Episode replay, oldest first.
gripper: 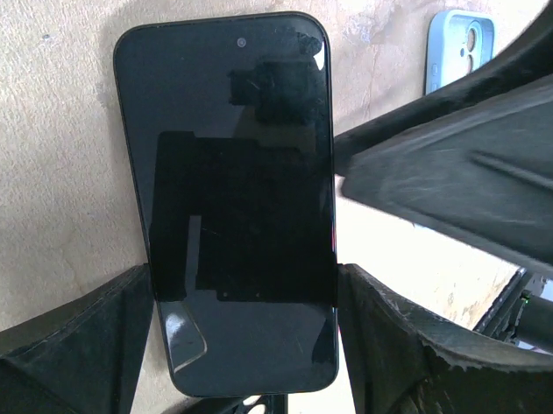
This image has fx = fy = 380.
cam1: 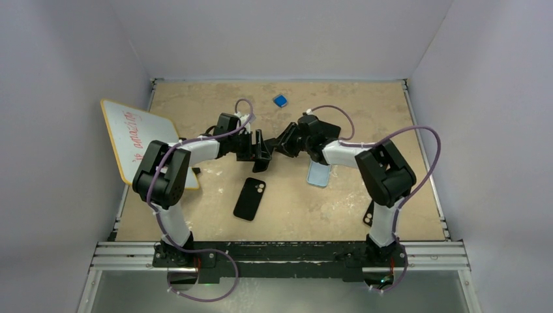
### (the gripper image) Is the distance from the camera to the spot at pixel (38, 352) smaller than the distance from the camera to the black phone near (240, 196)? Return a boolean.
True

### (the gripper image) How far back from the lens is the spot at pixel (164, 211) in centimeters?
13.5

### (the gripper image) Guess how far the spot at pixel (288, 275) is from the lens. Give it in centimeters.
14.3

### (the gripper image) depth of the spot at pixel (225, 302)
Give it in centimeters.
14.5

